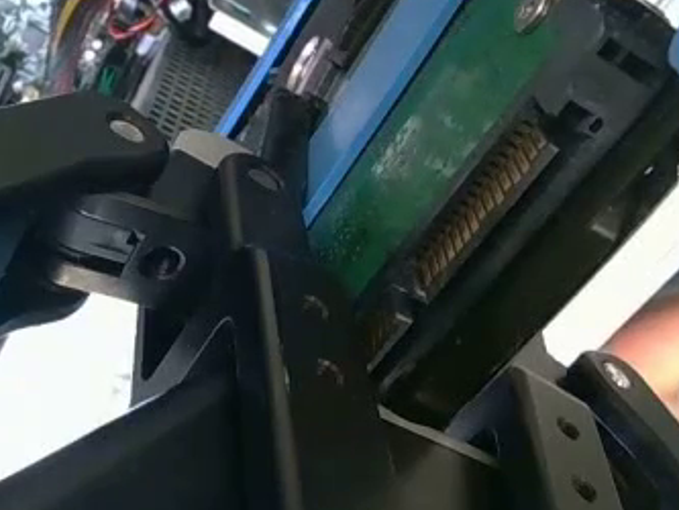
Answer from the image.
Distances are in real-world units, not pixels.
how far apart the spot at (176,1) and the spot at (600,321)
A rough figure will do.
360 mm.

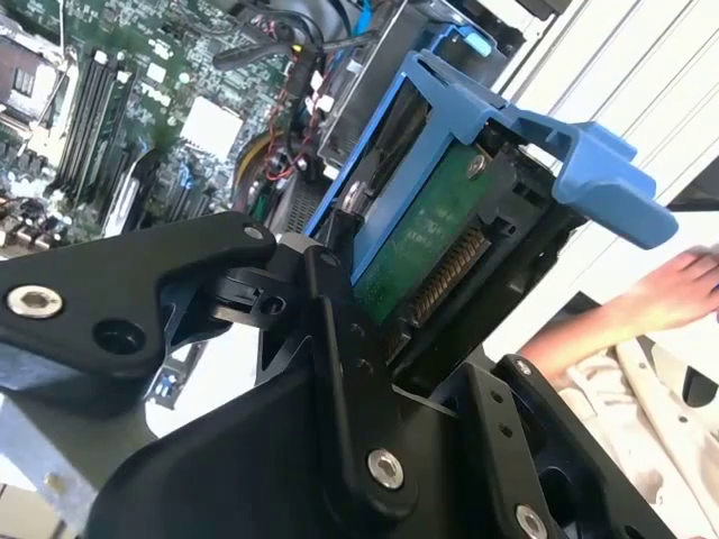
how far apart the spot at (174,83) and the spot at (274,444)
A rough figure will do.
407 mm.

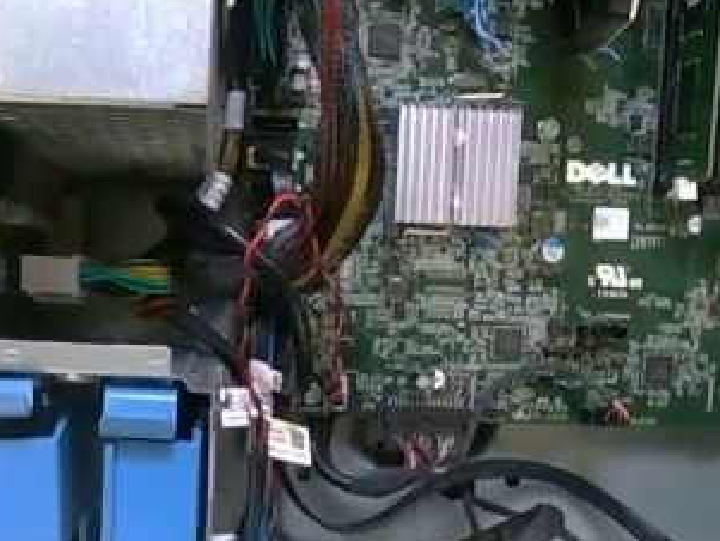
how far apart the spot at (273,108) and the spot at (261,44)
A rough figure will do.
27 mm.

